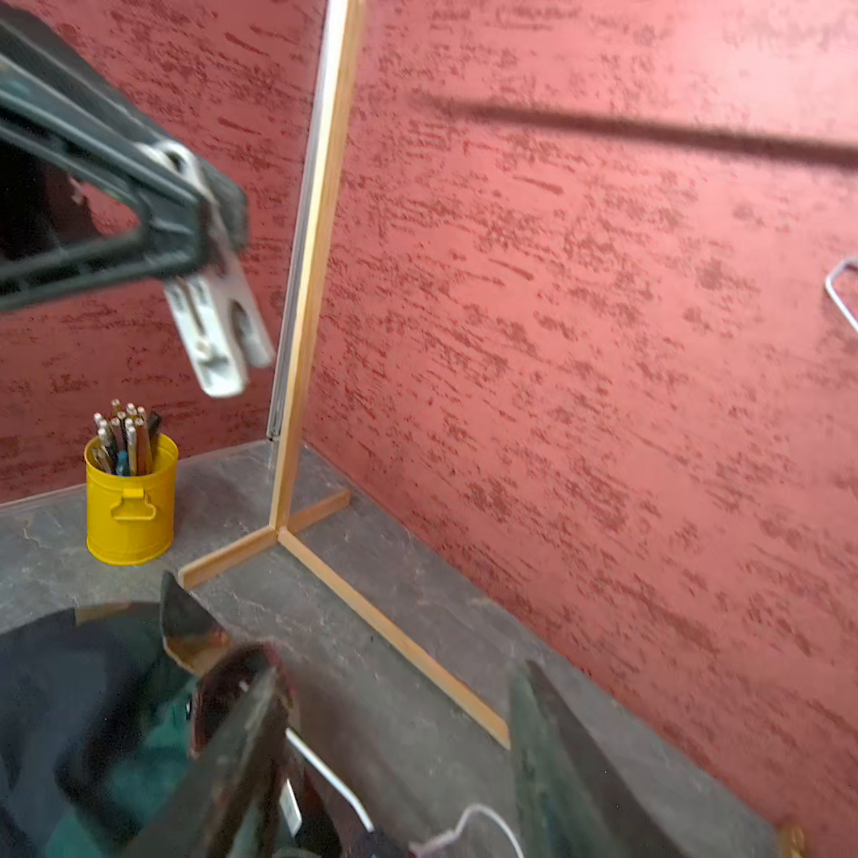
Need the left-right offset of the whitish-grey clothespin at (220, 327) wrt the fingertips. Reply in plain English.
44 mm left, roughly.
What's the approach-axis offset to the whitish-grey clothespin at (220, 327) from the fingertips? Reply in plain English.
55 mm more.
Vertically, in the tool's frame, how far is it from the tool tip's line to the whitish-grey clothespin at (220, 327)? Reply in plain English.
Target offset 53 mm up.
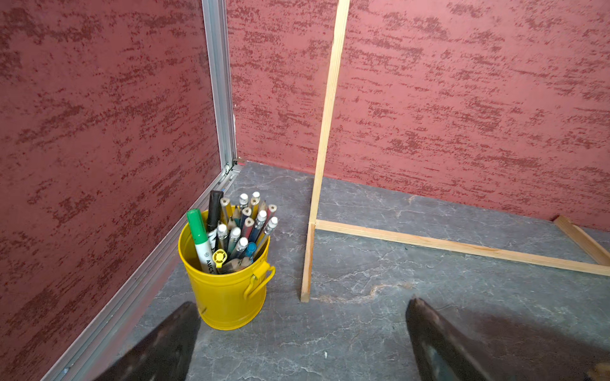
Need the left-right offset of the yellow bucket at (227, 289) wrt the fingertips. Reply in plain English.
74 mm left, roughly.
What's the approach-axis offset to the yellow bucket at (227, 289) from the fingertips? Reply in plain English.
86 mm more.
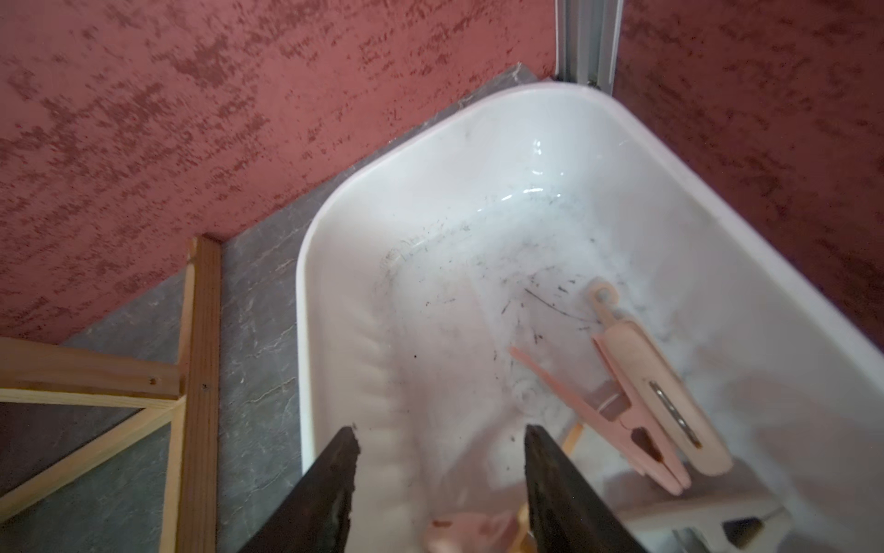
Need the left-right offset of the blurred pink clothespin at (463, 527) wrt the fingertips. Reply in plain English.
11 mm right, roughly.
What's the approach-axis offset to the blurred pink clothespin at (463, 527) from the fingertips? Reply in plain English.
11 mm more.
